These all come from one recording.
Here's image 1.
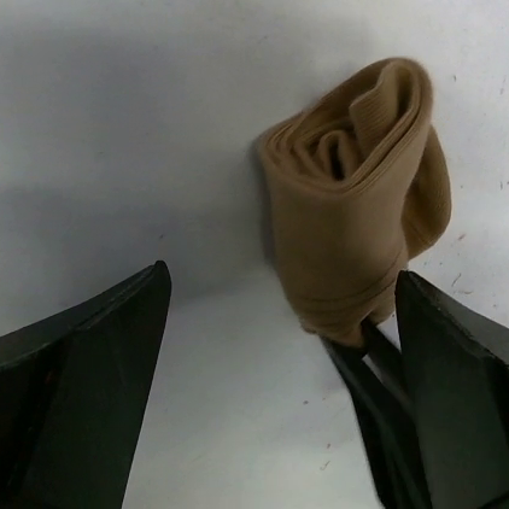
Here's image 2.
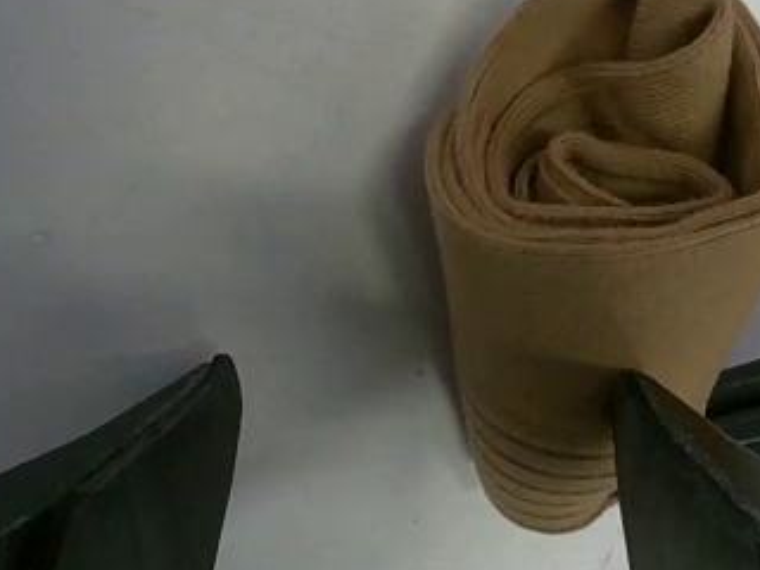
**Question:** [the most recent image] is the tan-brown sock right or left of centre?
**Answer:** right

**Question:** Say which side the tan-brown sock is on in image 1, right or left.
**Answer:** right

